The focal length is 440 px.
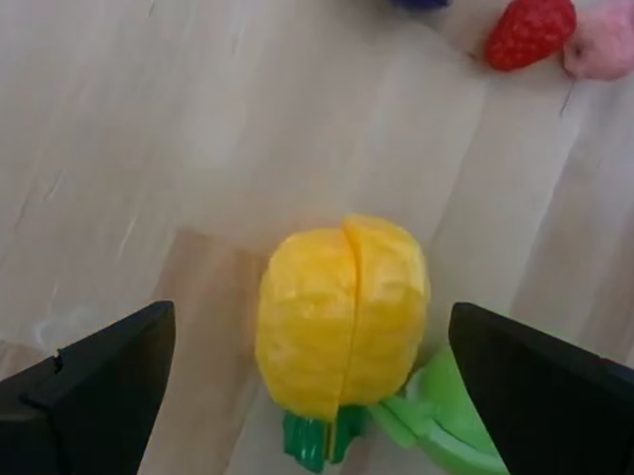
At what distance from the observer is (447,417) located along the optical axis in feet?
0.47

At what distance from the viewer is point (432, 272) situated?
0.17 m

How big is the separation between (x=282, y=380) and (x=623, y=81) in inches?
7.61

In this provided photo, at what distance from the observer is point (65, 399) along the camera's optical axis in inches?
2.27

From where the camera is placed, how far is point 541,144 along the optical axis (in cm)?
18.7

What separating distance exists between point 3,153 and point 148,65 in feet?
0.16

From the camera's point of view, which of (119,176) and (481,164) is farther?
(481,164)

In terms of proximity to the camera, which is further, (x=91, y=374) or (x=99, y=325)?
(x=99, y=325)

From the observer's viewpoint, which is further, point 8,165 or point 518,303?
point 518,303

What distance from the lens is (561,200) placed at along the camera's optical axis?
0.639 ft

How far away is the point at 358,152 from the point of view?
157 millimetres

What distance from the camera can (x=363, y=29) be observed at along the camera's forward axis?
153mm

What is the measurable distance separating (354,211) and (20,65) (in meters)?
0.11

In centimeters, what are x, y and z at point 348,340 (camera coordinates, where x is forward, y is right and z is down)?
(12.3, 0.9, 2.9)

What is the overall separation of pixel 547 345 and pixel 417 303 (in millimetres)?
46

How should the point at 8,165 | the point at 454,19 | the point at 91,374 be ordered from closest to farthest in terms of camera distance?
1. the point at 91,374
2. the point at 8,165
3. the point at 454,19

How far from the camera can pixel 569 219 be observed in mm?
198

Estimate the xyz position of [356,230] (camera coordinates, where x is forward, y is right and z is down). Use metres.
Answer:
(0.134, 0.012, -0.002)

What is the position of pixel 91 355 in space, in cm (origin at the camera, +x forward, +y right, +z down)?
(7.1, -3.8, 2.0)

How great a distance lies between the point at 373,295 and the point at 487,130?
0.09 metres

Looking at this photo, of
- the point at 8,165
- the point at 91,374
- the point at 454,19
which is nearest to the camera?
the point at 91,374

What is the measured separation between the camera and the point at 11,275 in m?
0.12

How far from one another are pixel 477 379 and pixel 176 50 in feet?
0.40
